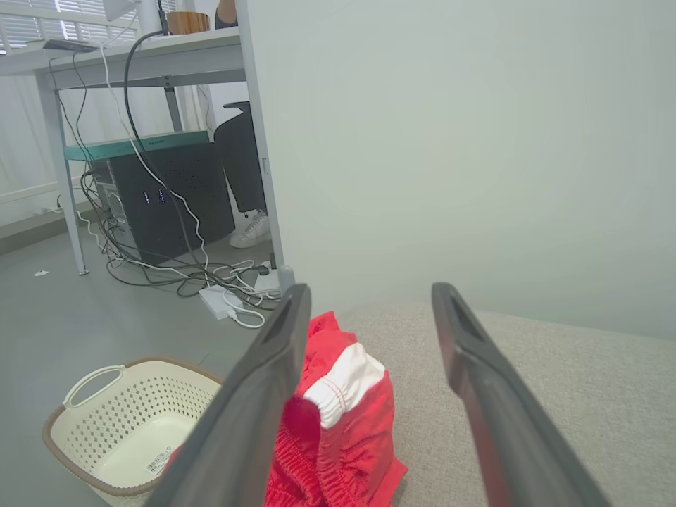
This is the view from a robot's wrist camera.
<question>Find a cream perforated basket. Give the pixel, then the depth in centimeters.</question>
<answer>118,415, 72.7 cm</answer>
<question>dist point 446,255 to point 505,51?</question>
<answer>~37.4 cm</answer>
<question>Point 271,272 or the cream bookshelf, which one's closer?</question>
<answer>I can't tell, because I don't see any cream bookshelf.</answer>
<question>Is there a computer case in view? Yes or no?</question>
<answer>Yes</answer>
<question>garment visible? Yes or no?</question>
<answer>Yes</answer>
